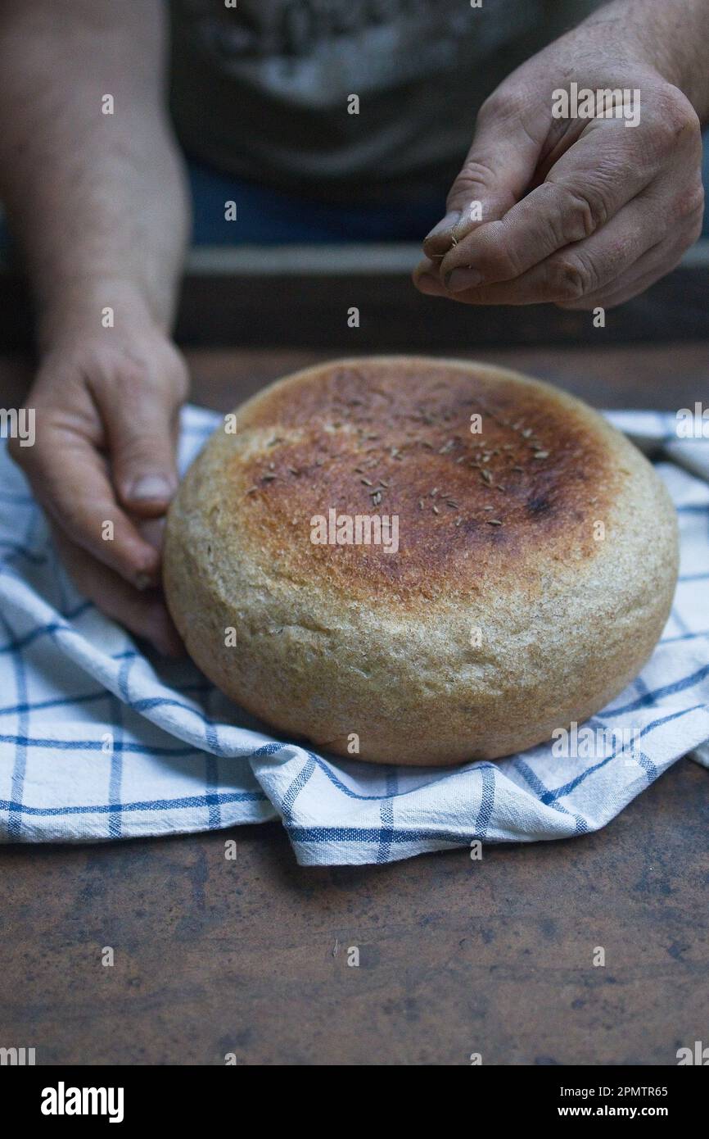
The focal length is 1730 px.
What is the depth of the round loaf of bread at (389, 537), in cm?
65.6
